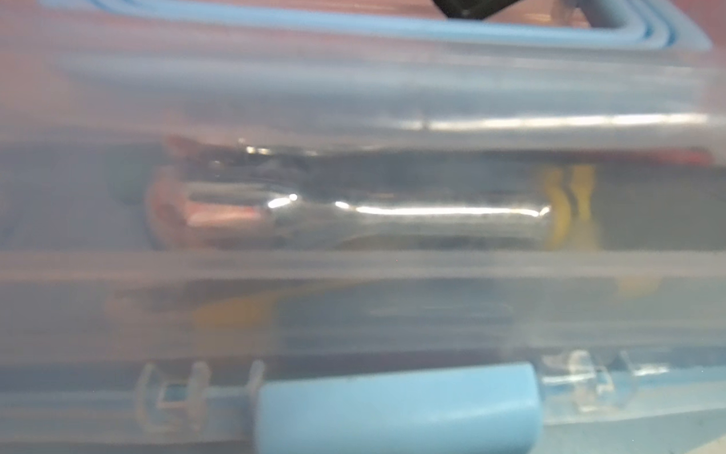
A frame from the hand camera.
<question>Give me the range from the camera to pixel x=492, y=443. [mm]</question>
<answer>60 millimeters</answer>
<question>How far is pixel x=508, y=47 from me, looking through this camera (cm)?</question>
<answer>6.0 centimeters</answer>
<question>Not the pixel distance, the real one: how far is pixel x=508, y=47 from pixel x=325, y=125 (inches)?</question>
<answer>1.2 inches</answer>
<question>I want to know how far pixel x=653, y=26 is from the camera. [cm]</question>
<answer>6.3 centimeters</answer>
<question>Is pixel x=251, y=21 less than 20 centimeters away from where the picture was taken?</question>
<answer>yep</answer>
